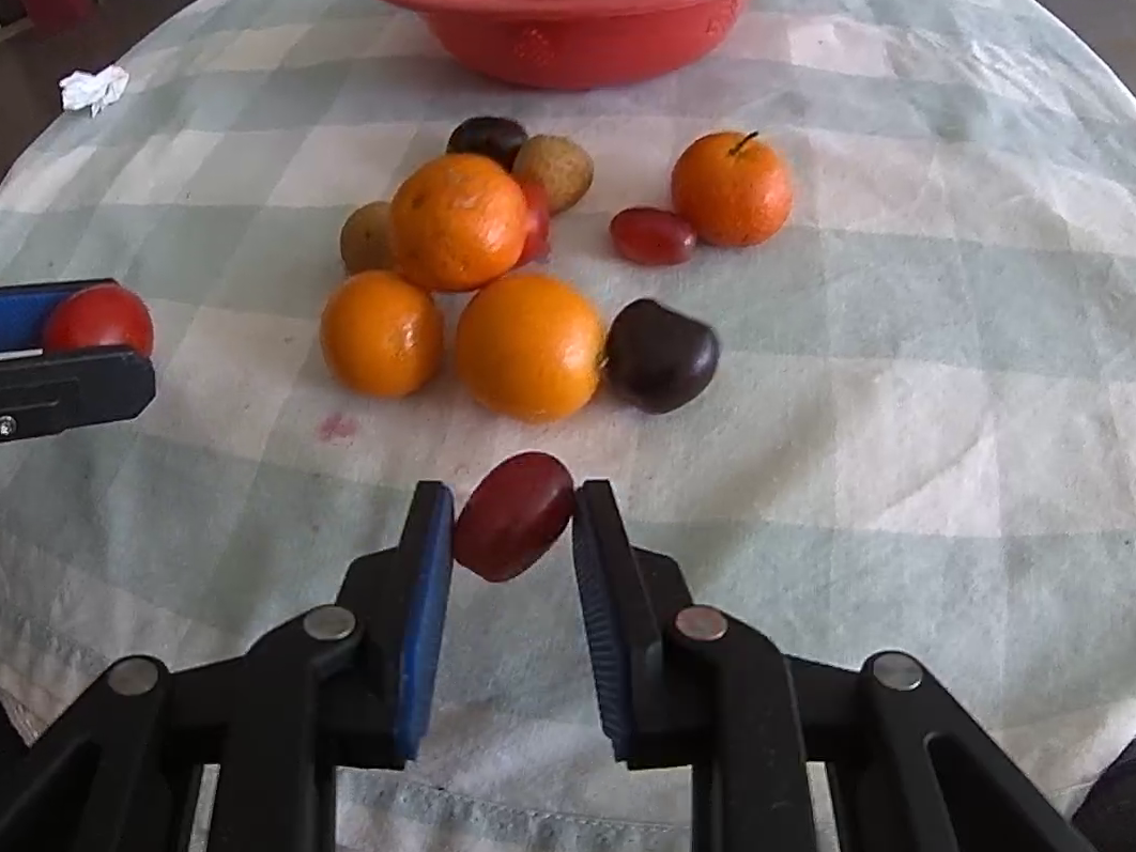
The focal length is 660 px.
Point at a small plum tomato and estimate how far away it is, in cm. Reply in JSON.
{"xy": [512, 514], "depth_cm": 11.7}
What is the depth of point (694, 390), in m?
0.163
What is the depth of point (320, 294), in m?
0.220
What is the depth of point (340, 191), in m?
0.251
